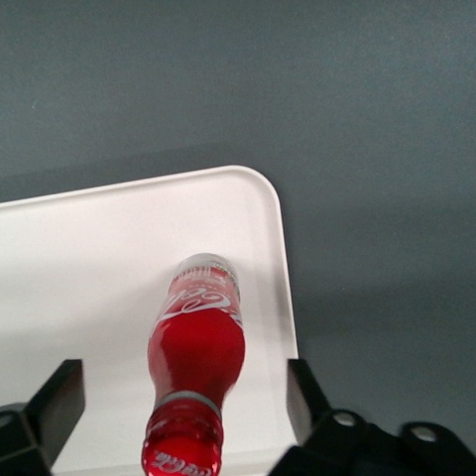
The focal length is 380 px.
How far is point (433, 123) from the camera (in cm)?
28.3
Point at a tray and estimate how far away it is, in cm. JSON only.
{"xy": [0, 292], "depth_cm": 31.2}
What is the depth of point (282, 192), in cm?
29.5
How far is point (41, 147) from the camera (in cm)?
29.2
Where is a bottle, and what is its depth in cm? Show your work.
Pixel: (196, 341)
Edges: (149, 363), (240, 368)
Apparent span = √((240 - 149)² + (368 - 363)²) = 91 px
Actual span ≈ 4.4 cm
Distance = focal length · actual span / apparent span = 380 · 4.4 / 91 = 18.4 cm
